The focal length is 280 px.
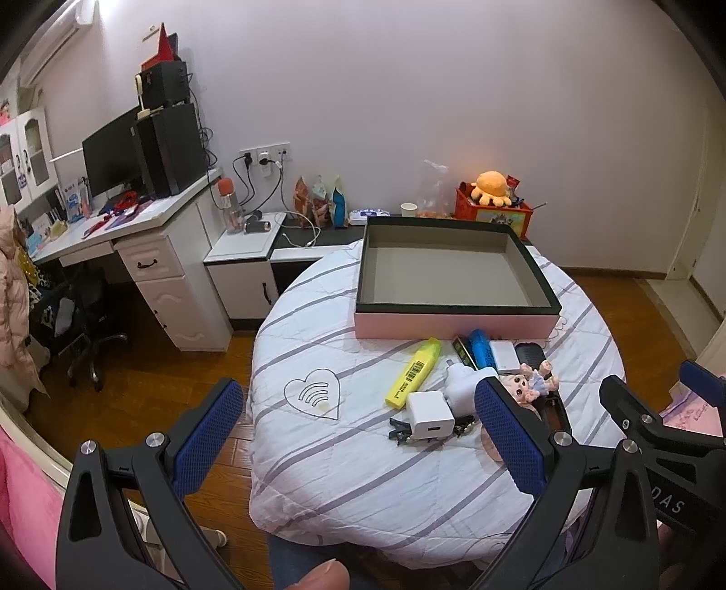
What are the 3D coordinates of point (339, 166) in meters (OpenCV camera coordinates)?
(-0.080, -0.607, 1.185)

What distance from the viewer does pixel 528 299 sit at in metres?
0.397

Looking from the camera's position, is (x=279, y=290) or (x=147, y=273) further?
(x=279, y=290)

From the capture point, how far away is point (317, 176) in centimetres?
121.7

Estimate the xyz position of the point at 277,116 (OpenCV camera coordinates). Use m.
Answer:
(-0.354, -0.810, 1.020)

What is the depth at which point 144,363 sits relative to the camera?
1183mm

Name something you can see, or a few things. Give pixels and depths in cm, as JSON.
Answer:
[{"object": "white striped quilt", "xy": [345, 477], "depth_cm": 23.1}]

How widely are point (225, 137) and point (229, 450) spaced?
4.499ft

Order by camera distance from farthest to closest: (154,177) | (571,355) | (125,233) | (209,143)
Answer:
(209,143)
(154,177)
(125,233)
(571,355)

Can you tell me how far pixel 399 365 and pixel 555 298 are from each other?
243mm

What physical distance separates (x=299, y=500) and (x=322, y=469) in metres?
0.044

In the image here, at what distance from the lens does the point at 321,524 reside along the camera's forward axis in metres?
0.212

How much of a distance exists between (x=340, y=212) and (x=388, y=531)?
1166mm

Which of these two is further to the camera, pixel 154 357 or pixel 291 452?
pixel 154 357

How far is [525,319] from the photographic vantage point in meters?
0.323

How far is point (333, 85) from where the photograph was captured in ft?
3.051

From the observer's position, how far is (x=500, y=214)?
42.33 inches

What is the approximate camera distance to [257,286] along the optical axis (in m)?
1.162
